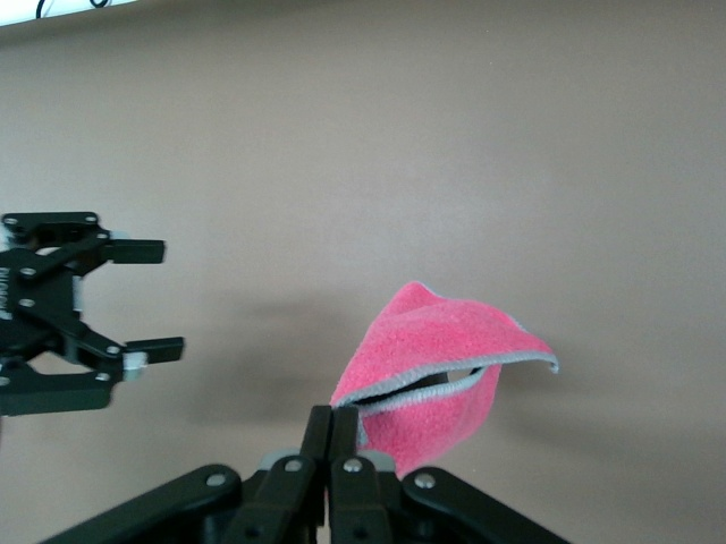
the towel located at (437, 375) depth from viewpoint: 18.4 cm
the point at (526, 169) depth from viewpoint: 50.7 cm
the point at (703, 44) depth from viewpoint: 46.3 cm
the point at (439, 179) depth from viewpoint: 53.6 cm
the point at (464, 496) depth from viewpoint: 10.3 cm
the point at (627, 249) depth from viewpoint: 47.3 cm
